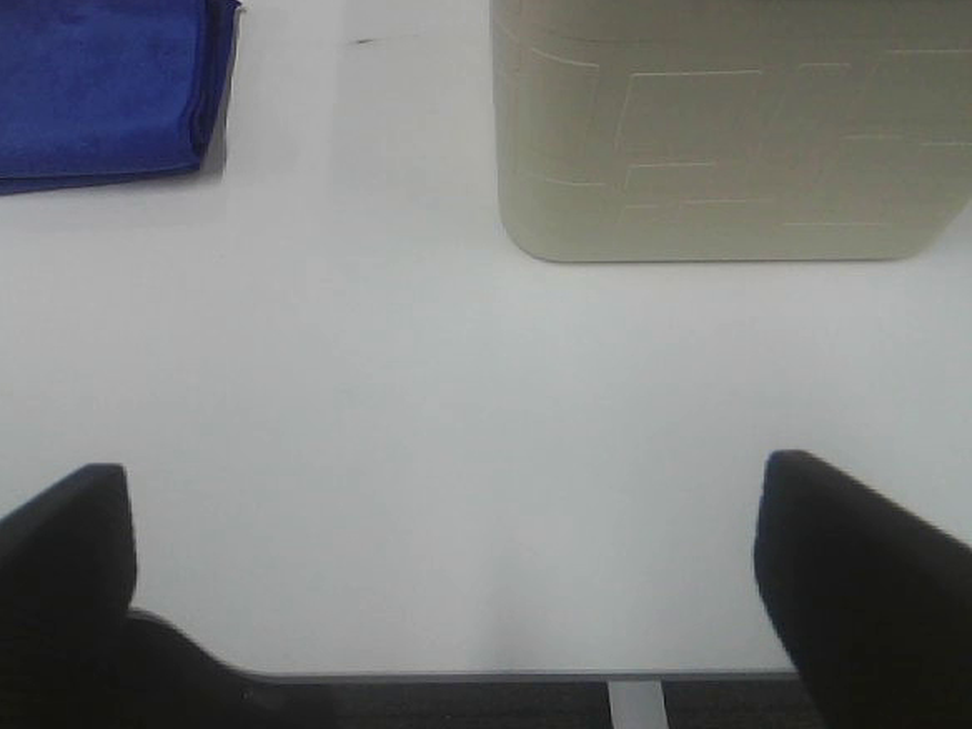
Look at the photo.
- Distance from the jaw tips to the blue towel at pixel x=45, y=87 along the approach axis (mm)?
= 353
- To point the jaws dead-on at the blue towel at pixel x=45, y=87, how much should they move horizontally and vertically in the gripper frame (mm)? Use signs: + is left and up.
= 198, 20
